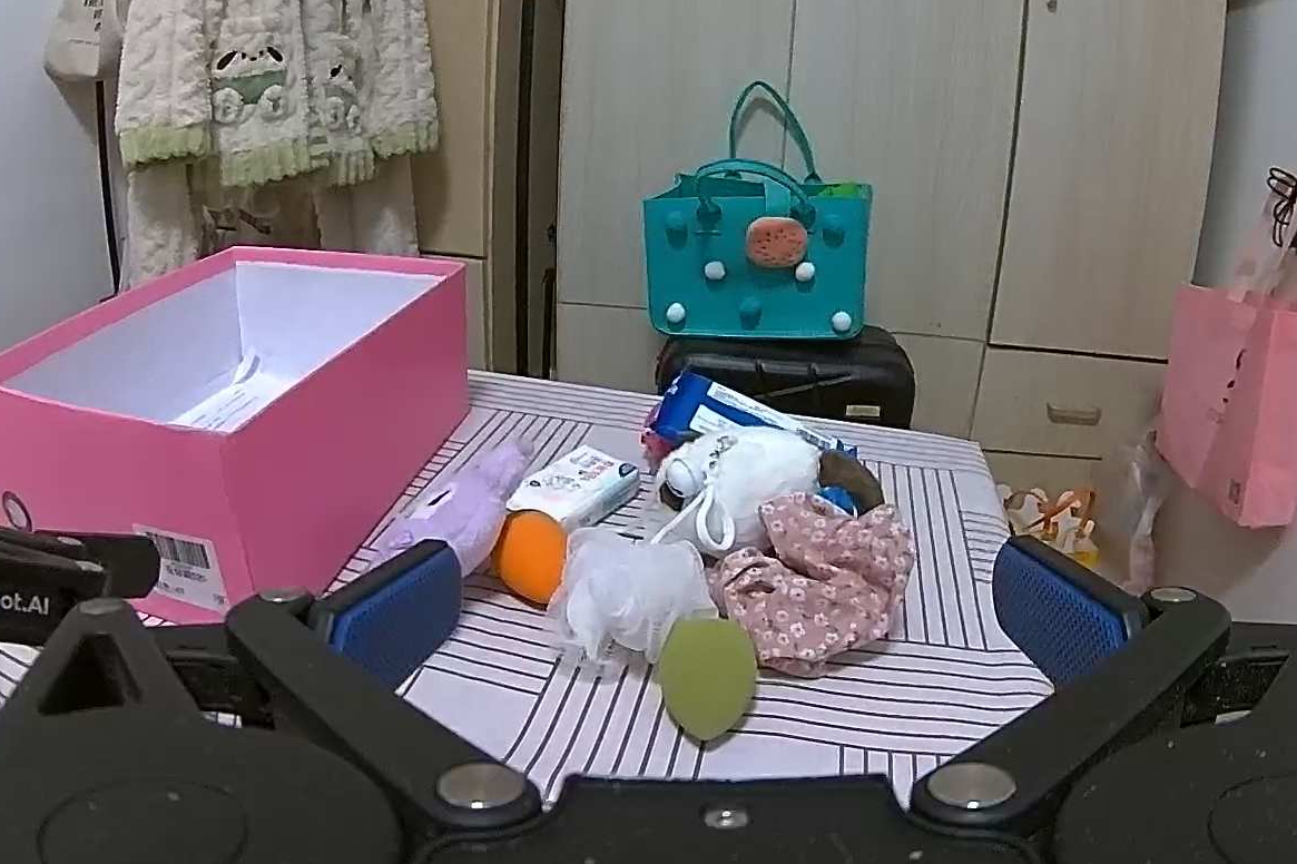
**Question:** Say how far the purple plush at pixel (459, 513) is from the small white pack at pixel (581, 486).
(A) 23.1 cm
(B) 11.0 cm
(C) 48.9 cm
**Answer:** (B) 11.0 cm

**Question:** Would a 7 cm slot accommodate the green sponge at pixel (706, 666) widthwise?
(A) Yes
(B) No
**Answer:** (A) Yes

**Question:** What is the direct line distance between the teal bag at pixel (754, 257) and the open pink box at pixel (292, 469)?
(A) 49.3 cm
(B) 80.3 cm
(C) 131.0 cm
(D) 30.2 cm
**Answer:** (B) 80.3 cm

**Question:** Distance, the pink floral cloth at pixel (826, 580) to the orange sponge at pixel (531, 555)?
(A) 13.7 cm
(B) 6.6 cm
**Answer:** (A) 13.7 cm

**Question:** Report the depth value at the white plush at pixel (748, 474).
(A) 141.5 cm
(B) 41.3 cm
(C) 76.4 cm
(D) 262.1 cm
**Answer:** (B) 41.3 cm

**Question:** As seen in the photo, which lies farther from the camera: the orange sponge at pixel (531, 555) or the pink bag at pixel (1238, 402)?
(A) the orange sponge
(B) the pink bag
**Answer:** (B) the pink bag

